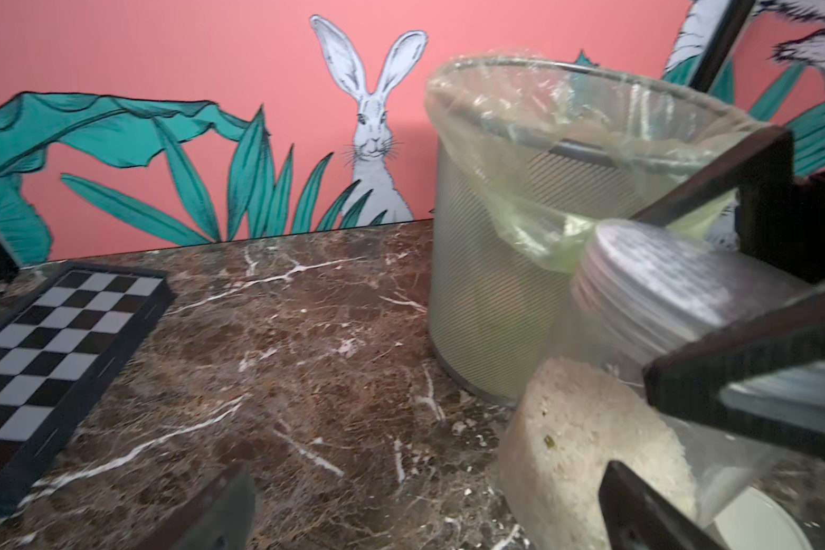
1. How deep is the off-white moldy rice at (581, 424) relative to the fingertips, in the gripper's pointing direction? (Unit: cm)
~4.2cm
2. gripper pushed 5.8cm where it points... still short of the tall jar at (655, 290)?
No
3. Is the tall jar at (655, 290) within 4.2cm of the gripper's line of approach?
No
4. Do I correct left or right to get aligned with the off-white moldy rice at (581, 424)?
Right
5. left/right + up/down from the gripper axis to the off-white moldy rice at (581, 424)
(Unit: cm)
Right 6.4cm, down 2.6cm
